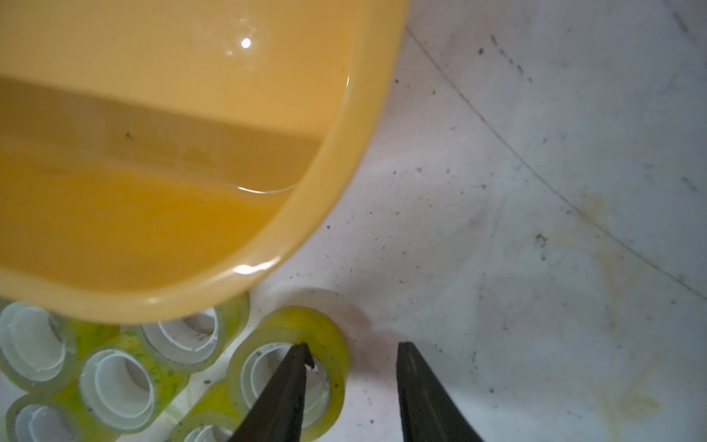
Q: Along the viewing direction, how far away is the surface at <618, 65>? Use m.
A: 0.086
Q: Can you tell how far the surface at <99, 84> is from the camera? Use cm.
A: 10.9
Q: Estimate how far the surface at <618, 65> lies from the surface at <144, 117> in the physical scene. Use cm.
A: 18.5
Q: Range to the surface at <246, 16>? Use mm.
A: 97
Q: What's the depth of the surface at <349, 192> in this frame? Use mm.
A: 103
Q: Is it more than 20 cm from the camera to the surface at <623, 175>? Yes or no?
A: no
